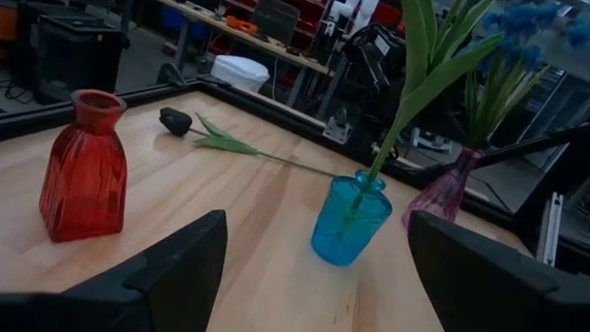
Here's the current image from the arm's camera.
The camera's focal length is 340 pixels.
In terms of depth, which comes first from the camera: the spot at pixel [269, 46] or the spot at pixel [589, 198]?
the spot at pixel [269, 46]

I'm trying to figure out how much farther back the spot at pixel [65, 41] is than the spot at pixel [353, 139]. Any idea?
about 123.4 centimetres

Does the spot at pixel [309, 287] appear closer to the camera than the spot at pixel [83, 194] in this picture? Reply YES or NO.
NO

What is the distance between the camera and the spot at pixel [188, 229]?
about 8.8 centimetres

